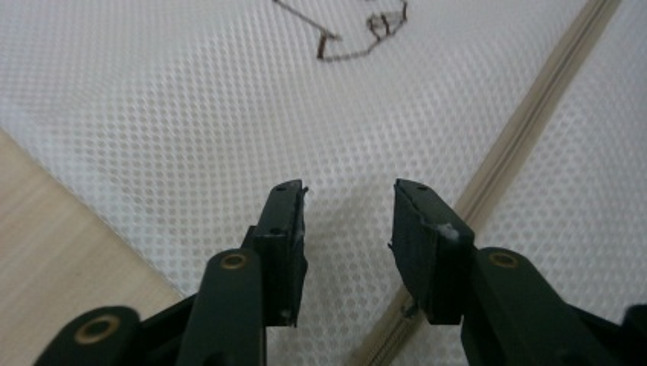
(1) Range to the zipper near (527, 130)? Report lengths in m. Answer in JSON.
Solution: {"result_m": 0.149}
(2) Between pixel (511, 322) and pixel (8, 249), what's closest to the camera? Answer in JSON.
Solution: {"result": "pixel (511, 322)"}
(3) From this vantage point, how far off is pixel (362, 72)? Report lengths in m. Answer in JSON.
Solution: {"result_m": 0.165}
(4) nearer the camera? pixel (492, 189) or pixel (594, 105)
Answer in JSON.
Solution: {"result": "pixel (492, 189)"}
